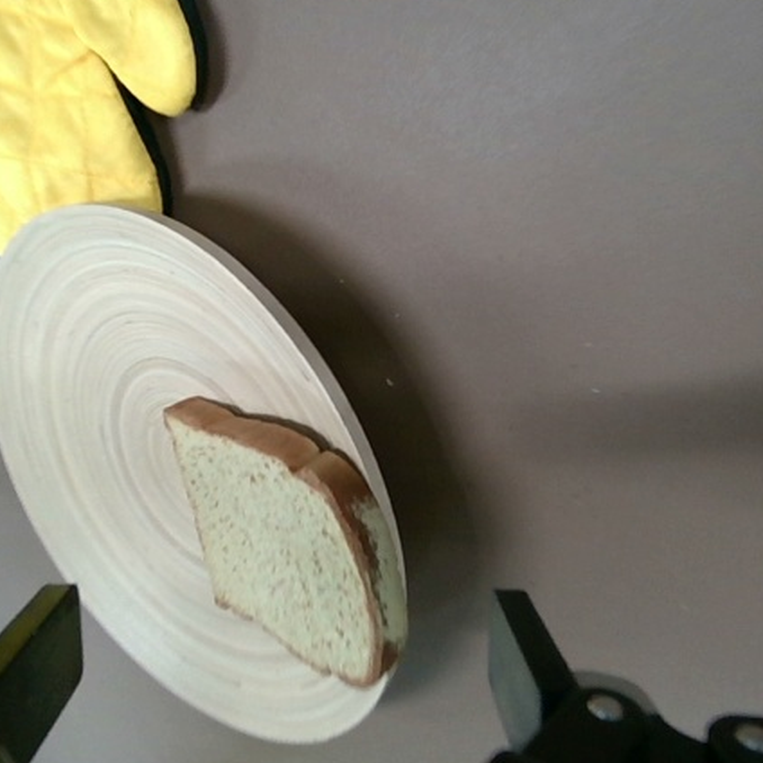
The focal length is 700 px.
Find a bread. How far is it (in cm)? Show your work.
Position in the image: (290, 546)
Opposite edges: (257, 415), (334, 675)
Size in pixels = √((334 − 257)² + (675 − 415)²) = 271 px
Physical size ≈ 12.1 cm
Distance from the camera = focal length × physical size ÷ size in pixels = 700 × 12.1 ÷ 271 = 31.3 cm
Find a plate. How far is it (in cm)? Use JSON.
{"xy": [117, 384], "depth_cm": 41.0}
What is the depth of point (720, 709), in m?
0.26
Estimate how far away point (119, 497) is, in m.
0.45
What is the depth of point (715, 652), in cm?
25.3
